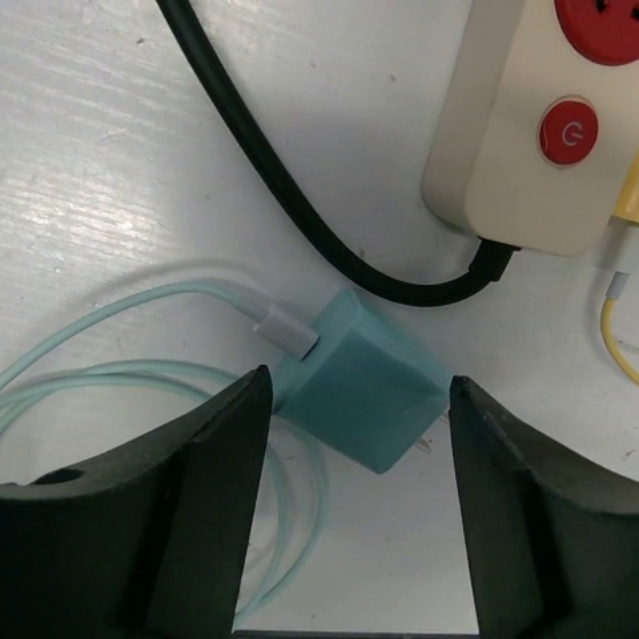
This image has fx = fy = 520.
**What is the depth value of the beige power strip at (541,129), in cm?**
12.8 cm

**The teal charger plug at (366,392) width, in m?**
0.042 m

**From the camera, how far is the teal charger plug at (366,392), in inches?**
5.7 in

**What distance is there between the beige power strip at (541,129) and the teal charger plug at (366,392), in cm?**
8.2 cm

